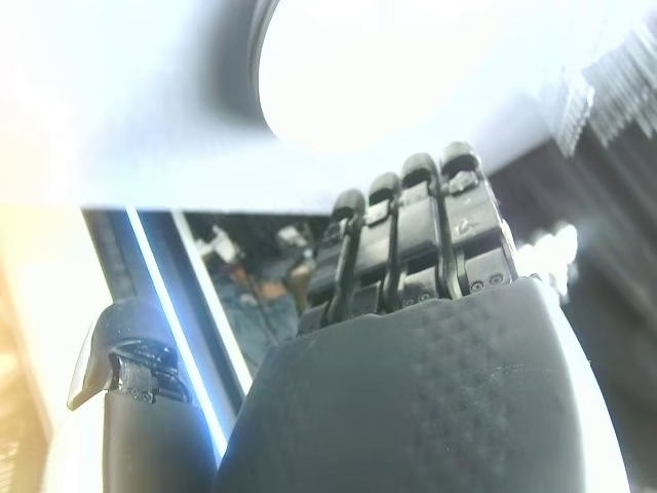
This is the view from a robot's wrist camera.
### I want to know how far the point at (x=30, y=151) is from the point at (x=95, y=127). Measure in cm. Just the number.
4.1

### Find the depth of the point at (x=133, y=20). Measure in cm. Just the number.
16.6

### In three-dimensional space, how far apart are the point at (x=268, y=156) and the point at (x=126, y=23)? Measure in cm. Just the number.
16.9

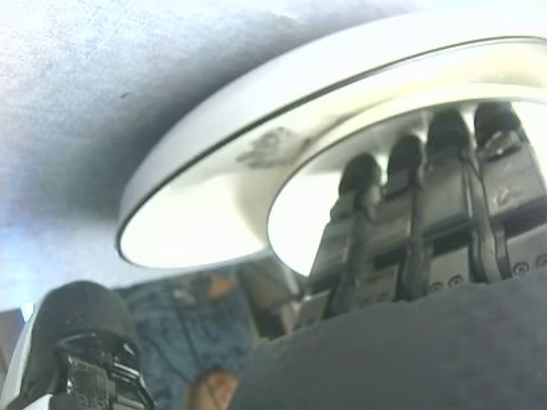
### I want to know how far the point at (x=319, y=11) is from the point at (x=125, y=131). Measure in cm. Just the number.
7.2

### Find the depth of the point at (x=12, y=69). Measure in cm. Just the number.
11.1

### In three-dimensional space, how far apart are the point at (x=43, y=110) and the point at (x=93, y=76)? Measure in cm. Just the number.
1.8

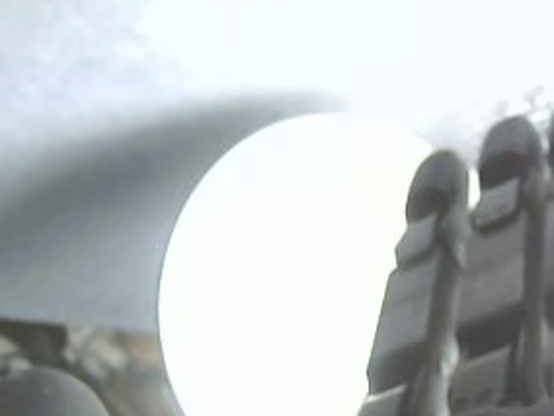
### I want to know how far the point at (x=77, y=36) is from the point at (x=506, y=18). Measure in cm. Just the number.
19.2

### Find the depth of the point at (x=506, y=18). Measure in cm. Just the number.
32.0

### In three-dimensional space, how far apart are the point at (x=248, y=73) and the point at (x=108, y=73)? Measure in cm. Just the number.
5.6

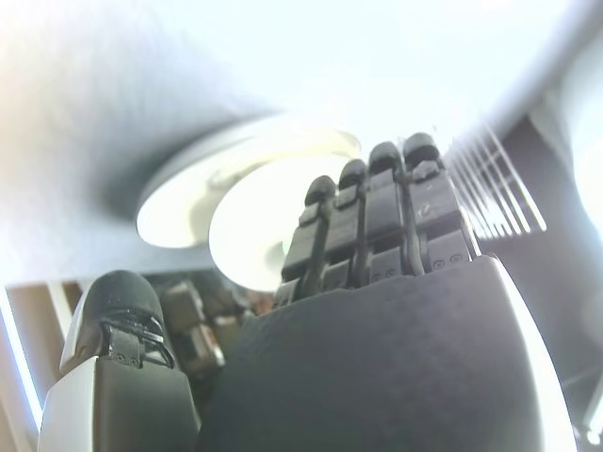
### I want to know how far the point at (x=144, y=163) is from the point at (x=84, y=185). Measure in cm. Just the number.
3.9

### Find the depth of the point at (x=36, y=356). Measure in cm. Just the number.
49.8

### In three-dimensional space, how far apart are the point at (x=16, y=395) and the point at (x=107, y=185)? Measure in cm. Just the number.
47.6

